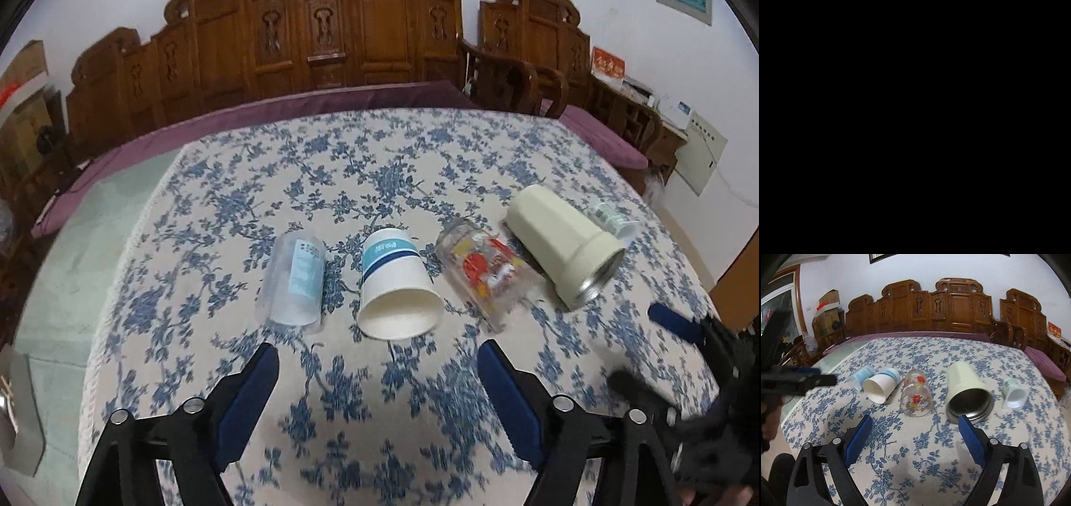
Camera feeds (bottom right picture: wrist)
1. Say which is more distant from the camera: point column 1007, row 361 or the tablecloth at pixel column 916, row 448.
point column 1007, row 361
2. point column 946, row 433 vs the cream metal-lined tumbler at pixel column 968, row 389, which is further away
point column 946, row 433
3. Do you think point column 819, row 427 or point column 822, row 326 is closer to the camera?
point column 819, row 427
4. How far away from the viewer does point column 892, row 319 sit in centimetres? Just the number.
131.1
